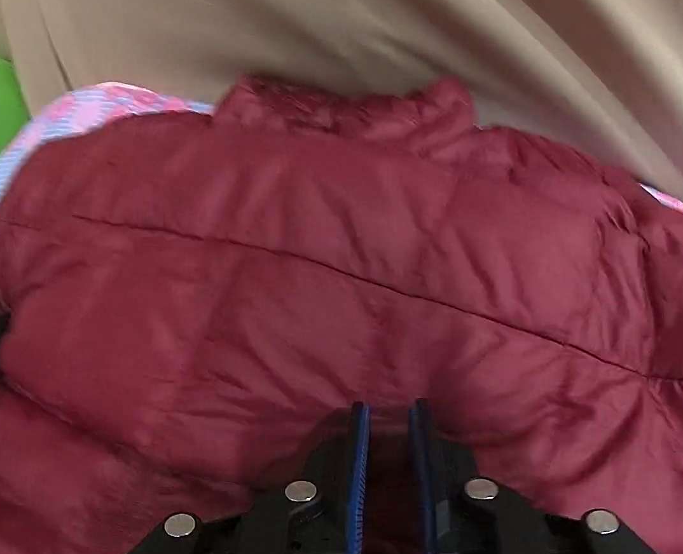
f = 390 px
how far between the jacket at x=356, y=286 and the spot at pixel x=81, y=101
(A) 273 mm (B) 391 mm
(B) 391 mm
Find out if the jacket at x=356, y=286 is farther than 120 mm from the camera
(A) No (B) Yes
(B) Yes
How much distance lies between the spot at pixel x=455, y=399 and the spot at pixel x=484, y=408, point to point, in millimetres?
11 mm
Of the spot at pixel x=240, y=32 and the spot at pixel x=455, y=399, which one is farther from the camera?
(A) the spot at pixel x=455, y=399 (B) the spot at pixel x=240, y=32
(B) the spot at pixel x=240, y=32
